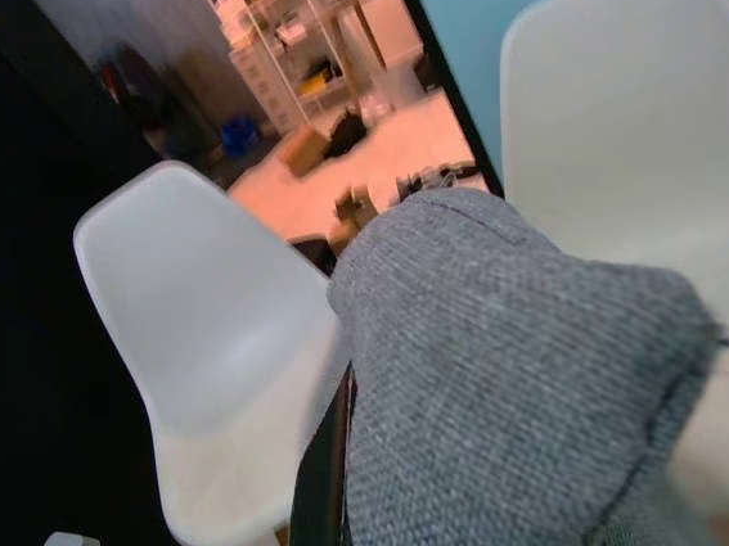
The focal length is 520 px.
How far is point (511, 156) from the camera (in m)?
0.702
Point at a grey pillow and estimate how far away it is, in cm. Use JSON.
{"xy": [532, 375], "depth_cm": 5.8}
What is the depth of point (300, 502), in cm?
6.9
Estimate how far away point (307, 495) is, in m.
0.068
